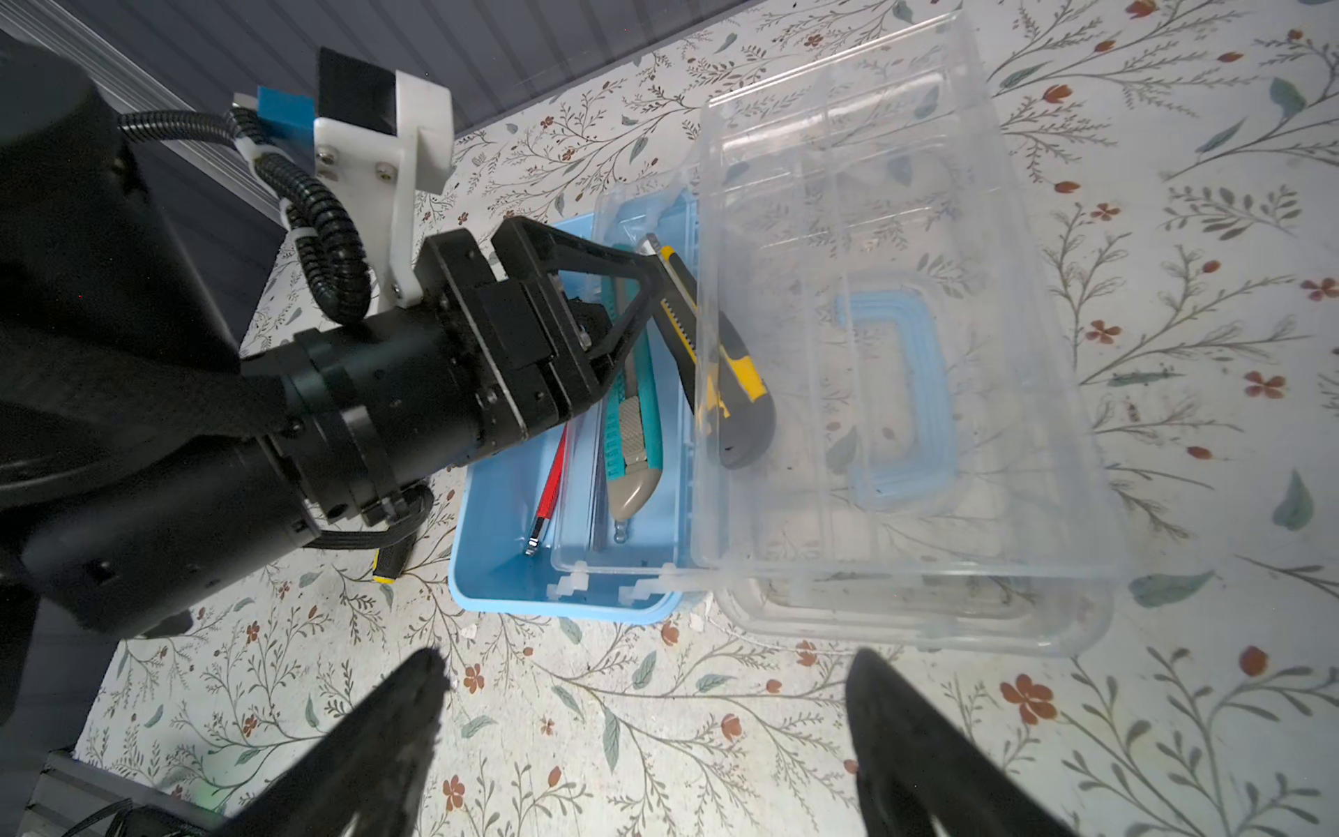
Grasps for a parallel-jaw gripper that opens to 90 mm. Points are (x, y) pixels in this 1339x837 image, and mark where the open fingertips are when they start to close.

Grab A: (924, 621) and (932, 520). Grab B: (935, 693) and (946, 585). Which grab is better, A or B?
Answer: A

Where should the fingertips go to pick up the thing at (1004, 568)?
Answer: [[975, 541], [988, 603]]

